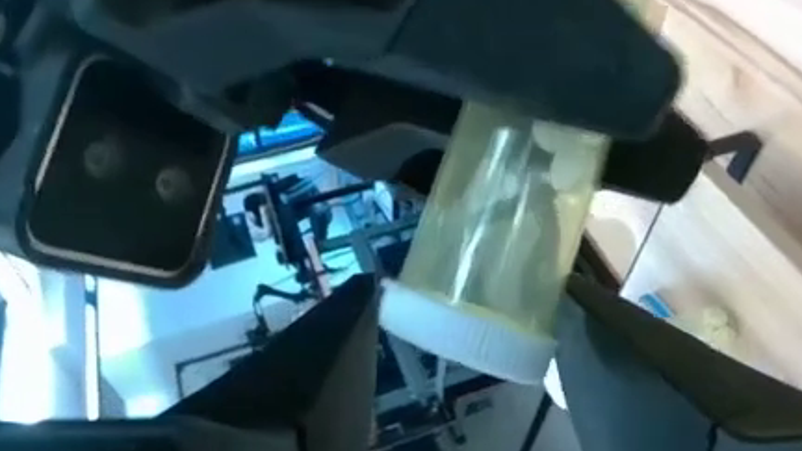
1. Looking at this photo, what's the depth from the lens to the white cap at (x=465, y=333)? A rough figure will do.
About 94 mm from the camera.
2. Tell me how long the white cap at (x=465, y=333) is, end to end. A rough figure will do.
About 29 mm, I think.
